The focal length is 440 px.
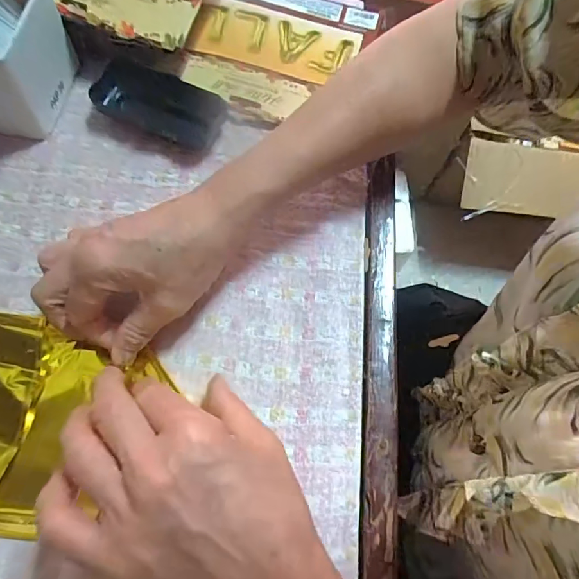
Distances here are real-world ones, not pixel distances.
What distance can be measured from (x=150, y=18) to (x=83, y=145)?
0.383 ft

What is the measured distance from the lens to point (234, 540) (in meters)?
0.19

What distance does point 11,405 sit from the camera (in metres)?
0.29

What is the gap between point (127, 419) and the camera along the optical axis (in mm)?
220

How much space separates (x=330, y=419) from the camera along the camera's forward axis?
297mm

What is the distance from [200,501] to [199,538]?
0.01 metres

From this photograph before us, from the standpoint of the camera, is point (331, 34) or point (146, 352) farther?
point (331, 34)

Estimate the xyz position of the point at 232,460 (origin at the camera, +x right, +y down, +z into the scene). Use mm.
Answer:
(-26, 79, 202)

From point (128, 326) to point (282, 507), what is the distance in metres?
0.15

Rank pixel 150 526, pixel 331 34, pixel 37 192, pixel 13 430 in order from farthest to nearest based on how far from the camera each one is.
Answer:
pixel 331 34, pixel 37 192, pixel 13 430, pixel 150 526

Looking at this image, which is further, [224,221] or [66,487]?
[224,221]

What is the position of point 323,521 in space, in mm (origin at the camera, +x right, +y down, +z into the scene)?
(21, 144, 272)

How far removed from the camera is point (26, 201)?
1.144ft

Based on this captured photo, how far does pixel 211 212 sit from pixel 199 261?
0.03m

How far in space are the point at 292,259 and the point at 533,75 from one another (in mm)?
195

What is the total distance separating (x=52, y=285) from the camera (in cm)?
28.2

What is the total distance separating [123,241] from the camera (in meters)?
0.26

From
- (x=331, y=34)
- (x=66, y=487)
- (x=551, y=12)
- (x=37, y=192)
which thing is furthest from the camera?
(x=331, y=34)

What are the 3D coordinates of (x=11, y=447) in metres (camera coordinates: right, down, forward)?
(-0.172, 0.098, 0.273)

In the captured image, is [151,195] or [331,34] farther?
[331,34]

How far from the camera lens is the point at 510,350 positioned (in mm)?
234

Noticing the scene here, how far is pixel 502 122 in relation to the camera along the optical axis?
32.9 centimetres

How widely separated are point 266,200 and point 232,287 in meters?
0.09
